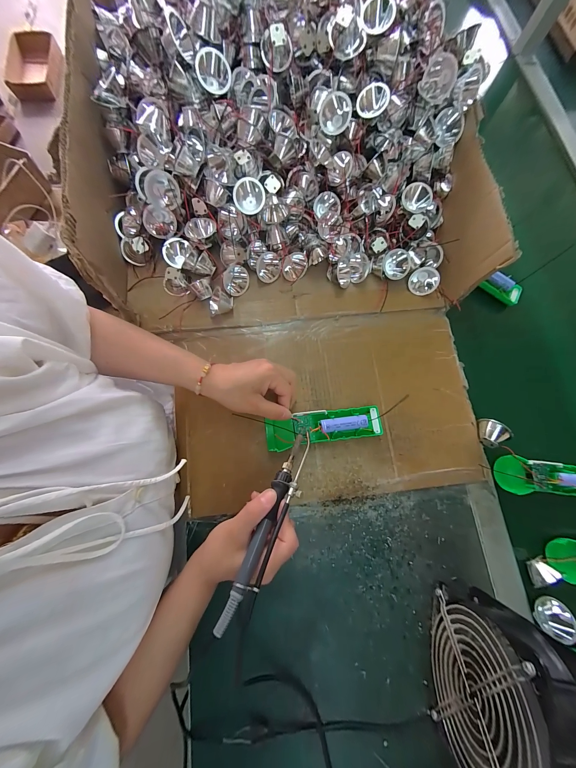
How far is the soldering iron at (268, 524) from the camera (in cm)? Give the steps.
Edge pixels: (303, 434), (222, 637)
Physical span across the view: about 23.2 cm
Span in the image = sqrt((303 - 222)^2 + (637 - 434)^2) = 219 px
Focal length: about 260 px
Distance = focal length * physical span / span in the image = 260 * 23.2 / 219 = 27.5 cm
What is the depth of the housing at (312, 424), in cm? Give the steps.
Edge pixels: (266, 436), (380, 417)
Physical span across the view: about 15.5 cm
Span in the image = sqrt((380 - 266)^2 + (436 - 417)^2) = 116 px
Distance = focal length * physical span / span in the image = 260 * 15.5 / 116 = 34.7 cm
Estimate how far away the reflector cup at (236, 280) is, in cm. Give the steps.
Edge pixels: (236, 264), (236, 297)
Physical span across the view: about 5.1 cm
Span in the image = 297 - 264 = 33 px
Distance = focal length * physical span / span in the image = 260 * 5.1 / 33 = 40.2 cm
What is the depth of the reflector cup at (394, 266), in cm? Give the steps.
Edge pixels: (396, 248), (396, 281)
Physical span across the view: about 5.2 cm
Span in the image = 281 - 248 = 33 px
Distance = focal length * physical span / span in the image = 260 * 5.2 / 33 = 41.0 cm
